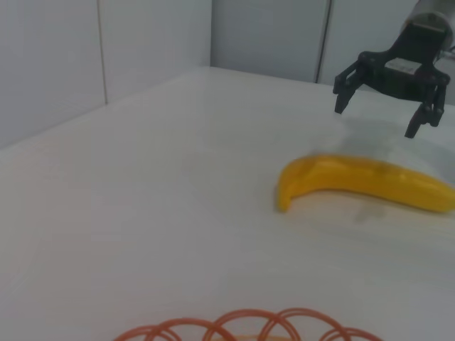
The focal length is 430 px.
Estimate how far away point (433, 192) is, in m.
0.43
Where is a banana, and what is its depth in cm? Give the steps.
Location: (384, 180)
Edges: (279, 183), (444, 183)
Apparent span = 444 − 279 = 165 px
True span ≈ 16.3 cm
Distance from the camera = focal length × true span / apparent span = 430 × 16.3 / 165 = 42.5 cm
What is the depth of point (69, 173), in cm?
47.3
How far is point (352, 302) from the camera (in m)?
0.32
